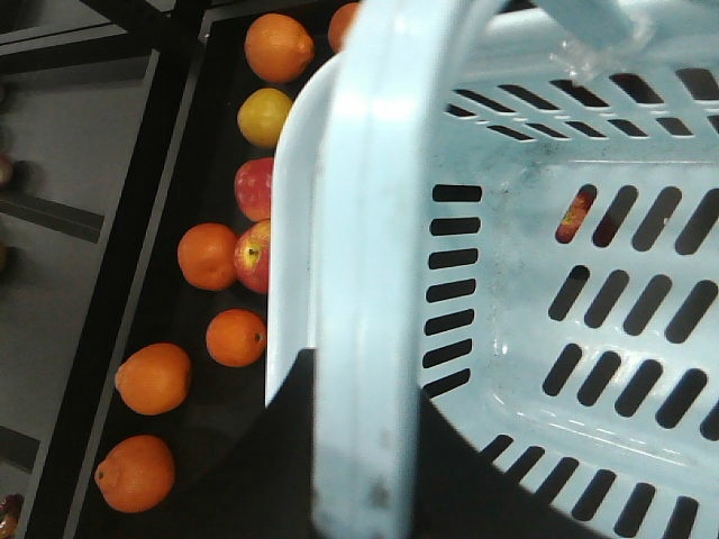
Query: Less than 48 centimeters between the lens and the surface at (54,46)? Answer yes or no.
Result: no
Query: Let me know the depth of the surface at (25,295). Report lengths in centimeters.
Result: 102
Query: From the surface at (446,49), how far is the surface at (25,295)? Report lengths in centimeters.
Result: 113
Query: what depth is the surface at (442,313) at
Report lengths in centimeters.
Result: 29
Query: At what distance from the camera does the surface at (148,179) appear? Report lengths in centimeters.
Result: 88
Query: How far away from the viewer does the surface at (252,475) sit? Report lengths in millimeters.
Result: 70
